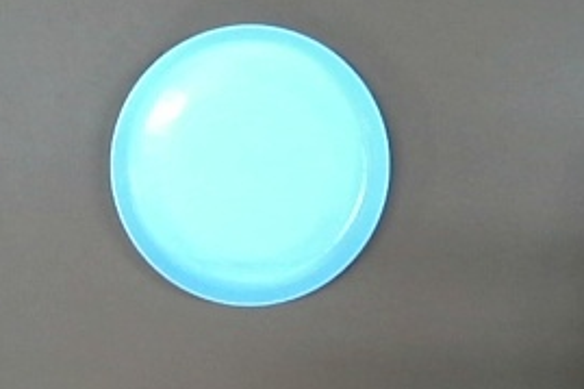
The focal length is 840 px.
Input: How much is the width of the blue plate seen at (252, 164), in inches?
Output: About 7.4 inches
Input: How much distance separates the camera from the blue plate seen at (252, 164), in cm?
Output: About 57.5 centimetres
